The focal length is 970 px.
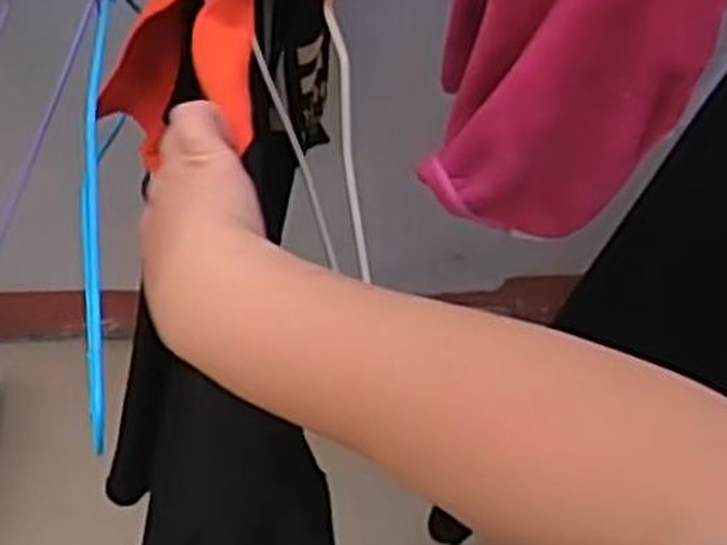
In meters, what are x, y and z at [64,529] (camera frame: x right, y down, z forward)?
(-0.500, 0.428, 1.557)

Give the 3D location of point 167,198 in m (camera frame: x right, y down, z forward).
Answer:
(-0.095, -0.035, 0.456)

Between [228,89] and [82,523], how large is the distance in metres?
1.231

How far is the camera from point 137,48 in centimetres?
57.4

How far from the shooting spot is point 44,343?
1.560 meters

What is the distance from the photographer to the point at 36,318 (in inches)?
60.67

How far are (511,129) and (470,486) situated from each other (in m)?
0.282

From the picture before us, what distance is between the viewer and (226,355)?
41.2 centimetres

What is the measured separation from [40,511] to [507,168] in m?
1.237

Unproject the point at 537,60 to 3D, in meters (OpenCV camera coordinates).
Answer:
(0.094, -0.119, 0.565)

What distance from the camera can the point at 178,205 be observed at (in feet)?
1.455

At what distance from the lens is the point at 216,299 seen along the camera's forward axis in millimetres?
412

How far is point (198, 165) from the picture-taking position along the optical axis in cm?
45.6

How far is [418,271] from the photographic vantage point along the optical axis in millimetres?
2078

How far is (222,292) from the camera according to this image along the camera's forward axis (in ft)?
1.348

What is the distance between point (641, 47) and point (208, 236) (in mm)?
278
